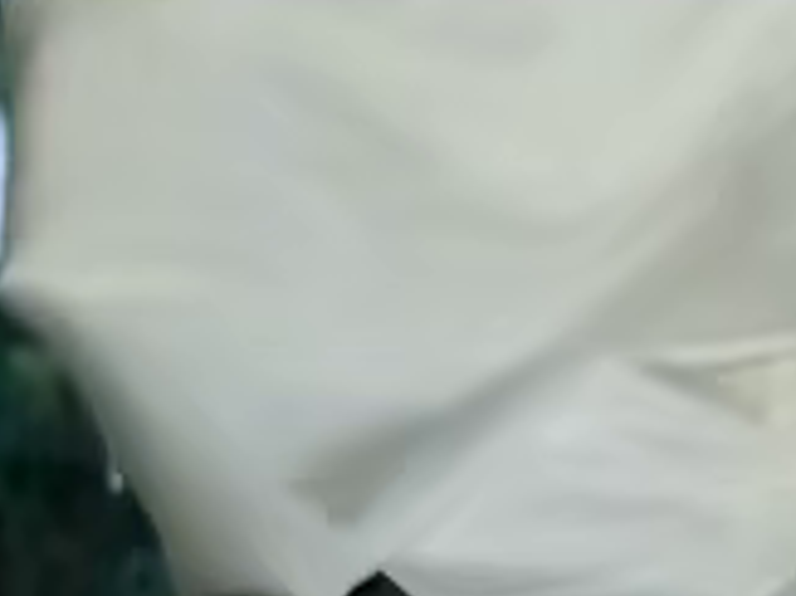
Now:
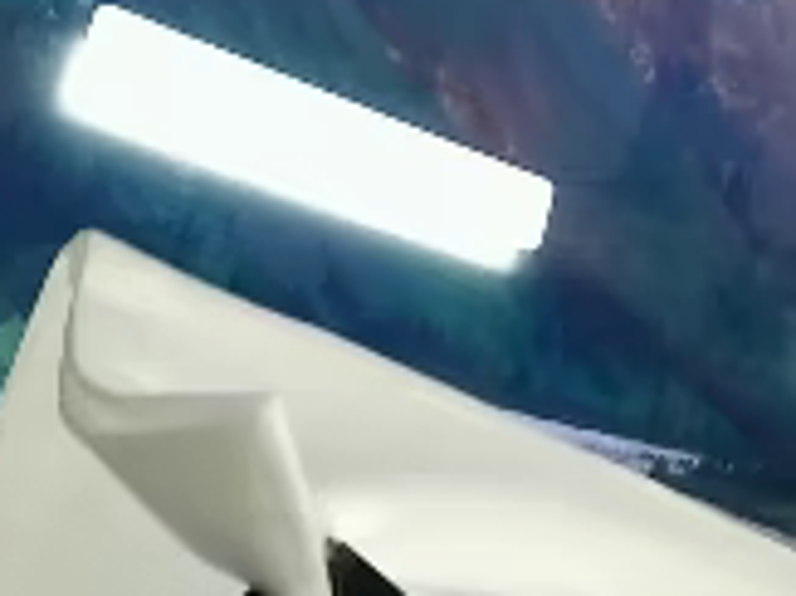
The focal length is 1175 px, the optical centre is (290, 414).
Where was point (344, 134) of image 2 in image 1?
out of view
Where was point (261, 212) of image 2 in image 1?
out of view
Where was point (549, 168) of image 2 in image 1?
out of view
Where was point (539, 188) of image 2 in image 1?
out of view
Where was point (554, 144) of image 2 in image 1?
out of view
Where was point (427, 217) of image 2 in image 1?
out of view
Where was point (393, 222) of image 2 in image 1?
out of view
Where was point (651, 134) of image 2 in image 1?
out of view
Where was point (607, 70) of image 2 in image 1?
out of view
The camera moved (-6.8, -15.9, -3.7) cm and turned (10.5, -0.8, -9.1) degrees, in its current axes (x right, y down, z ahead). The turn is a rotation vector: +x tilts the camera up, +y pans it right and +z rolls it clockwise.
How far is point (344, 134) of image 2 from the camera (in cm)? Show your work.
Match in image 1: out of view, so can't triangulate
Depth by eye ≈ 31.6 cm
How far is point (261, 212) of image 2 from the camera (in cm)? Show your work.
Match in image 1: out of view, so can't triangulate
Depth by eye ≈ 30.8 cm
